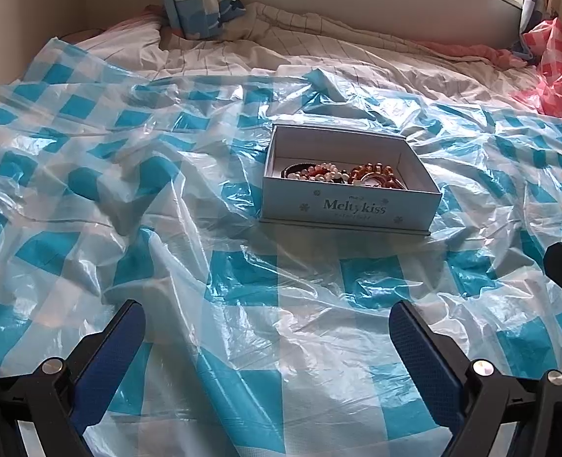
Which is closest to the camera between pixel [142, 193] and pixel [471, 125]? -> The closer one is pixel [142, 193].
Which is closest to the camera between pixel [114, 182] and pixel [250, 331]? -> The closer one is pixel [250, 331].
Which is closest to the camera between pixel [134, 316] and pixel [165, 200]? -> The closer one is pixel [134, 316].
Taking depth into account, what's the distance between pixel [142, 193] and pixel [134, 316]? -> Best guess: 0.223 m.
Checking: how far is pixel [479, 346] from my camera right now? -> Its depth is about 0.183 m.
